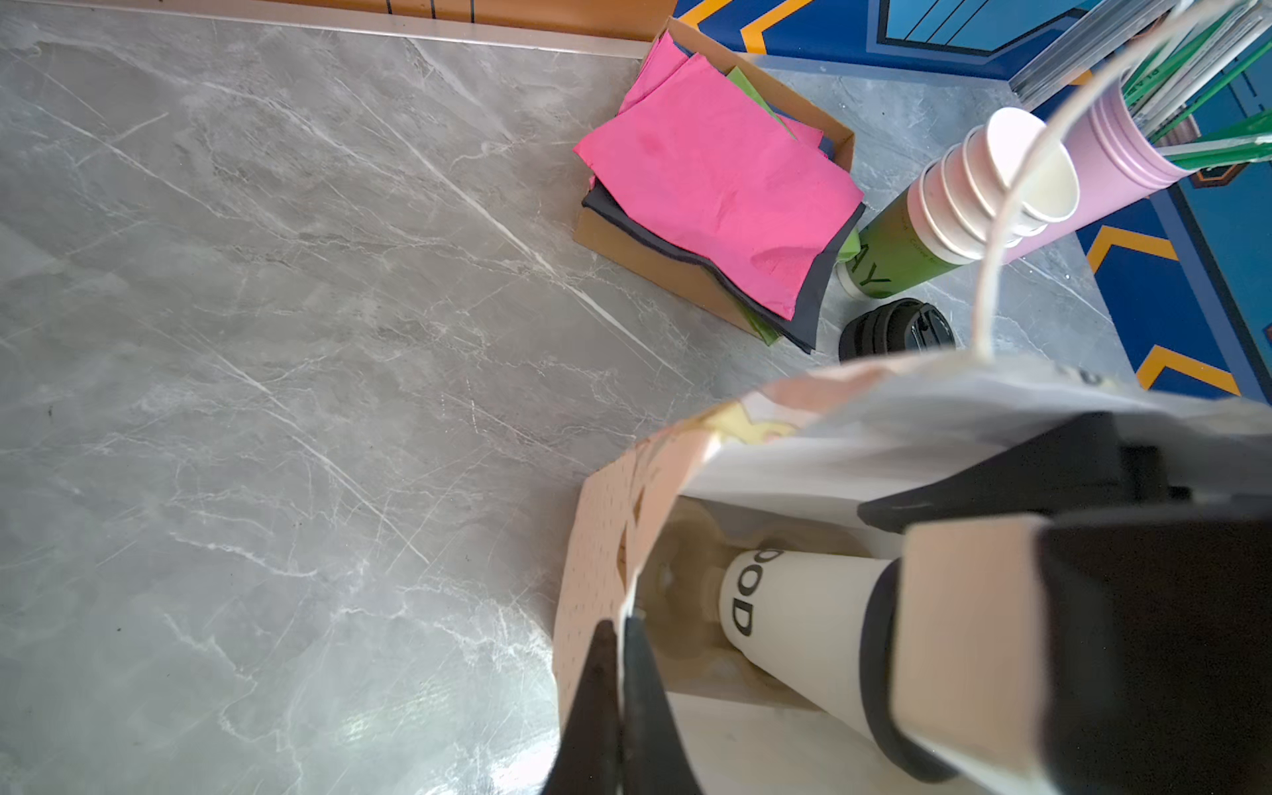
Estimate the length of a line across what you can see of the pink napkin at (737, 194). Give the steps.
Actual size ≈ 19.8 cm
Endpoints: (629, 107), (814, 256)
Size in the image = √((814 - 629)² + (256 - 107)²) = 238 px
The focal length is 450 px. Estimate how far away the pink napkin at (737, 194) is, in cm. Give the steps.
Distance = focal length · actual size / size in the image = 450 · 19.8 / 238 = 37.4 cm
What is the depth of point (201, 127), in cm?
32.5
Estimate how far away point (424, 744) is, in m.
0.277
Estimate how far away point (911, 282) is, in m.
0.411
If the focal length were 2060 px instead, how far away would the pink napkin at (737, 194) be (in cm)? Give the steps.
Distance = focal length · actual size / size in the image = 2060 · 19.8 / 238 = 171.4 cm
